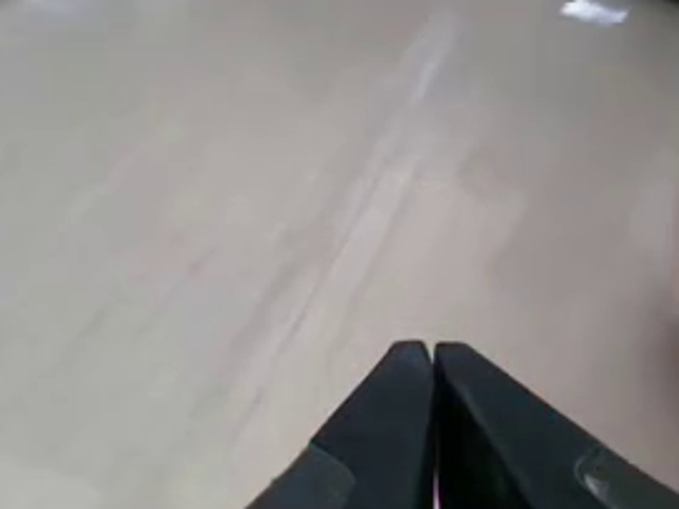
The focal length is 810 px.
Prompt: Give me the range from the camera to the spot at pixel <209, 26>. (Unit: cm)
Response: approximately 43.6 centimeters

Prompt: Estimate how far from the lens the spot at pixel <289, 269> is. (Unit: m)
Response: approximately 0.287 meters

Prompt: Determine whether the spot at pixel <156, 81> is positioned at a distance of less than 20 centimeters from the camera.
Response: no

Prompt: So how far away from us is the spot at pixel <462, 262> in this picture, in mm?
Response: approximately 316 millimeters

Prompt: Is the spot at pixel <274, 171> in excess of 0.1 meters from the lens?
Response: yes

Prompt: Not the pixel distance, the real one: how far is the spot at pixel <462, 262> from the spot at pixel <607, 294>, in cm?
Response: approximately 6.0 centimeters

